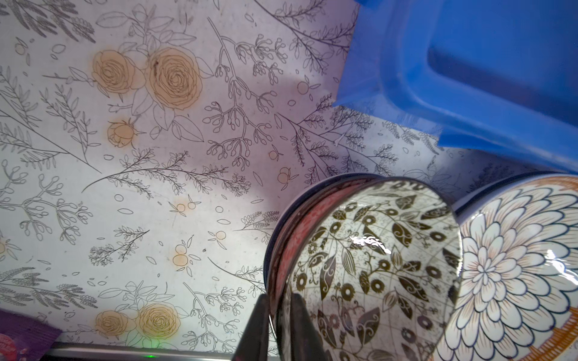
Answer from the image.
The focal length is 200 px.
> What planar move lines the claw up with the blue bin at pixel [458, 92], no forward motion? Reply in plain English.
6.8 cm right and 8.4 cm up.
> left or right of the gripper, the petal-patterned plate at pixel [514, 317]? Reply in plain English.
I'd say right.
> In the gripper's frame of reference, is the petal-patterned plate at pixel [514, 317] up or down from the jaws' axis, and how much? Reply in plain English.
That's 12.6 cm down, gripper frame.
